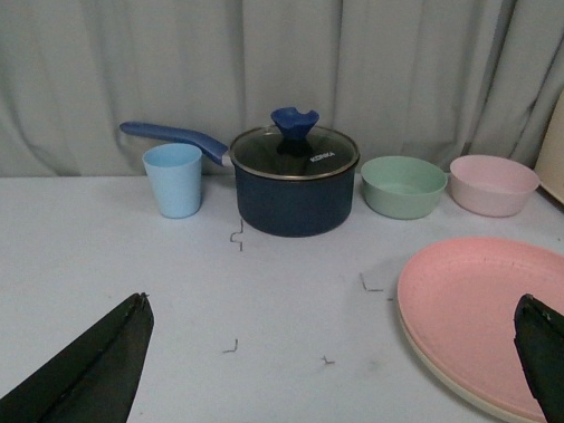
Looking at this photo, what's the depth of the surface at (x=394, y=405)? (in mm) roughly 365 mm
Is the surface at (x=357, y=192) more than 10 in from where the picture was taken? yes
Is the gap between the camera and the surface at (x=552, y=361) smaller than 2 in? no
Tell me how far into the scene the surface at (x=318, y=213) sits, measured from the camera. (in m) roughly 0.552 m
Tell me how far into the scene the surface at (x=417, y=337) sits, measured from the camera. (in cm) roughly 38.2 cm
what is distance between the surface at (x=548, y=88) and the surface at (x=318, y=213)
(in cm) roughly 38.9 cm
